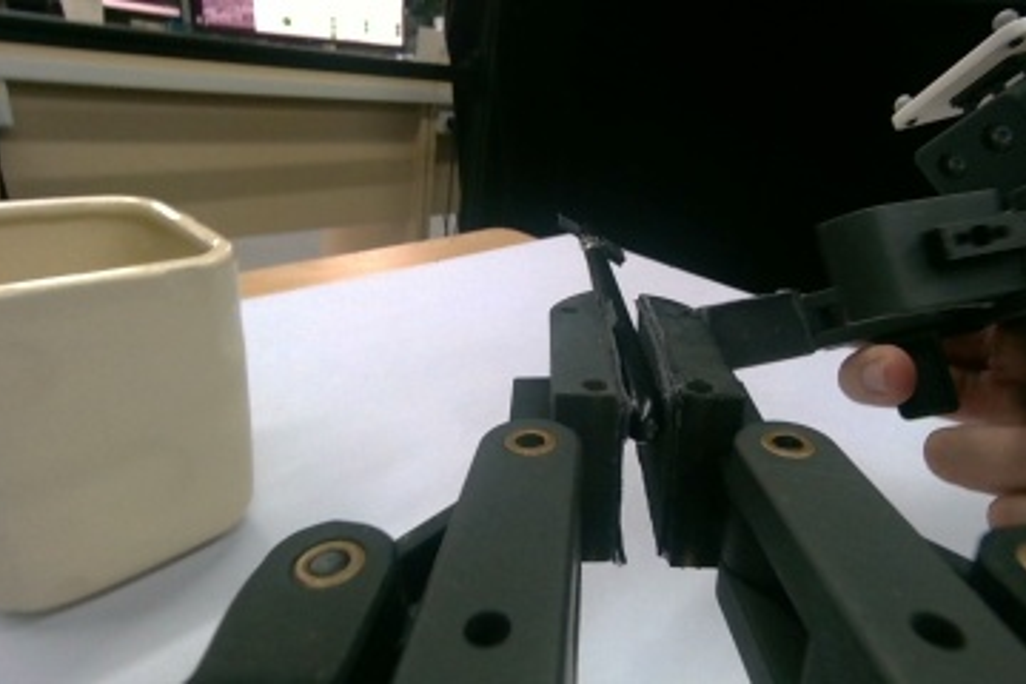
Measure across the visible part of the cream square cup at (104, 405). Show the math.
Physical size ≈ 13.3 cm
Endpoints: (104, 198), (104, 588)
Size in pixels = 588 − 198 = 390 px
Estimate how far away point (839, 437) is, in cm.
35.7
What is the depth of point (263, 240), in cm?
166.2
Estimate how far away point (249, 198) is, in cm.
158.7
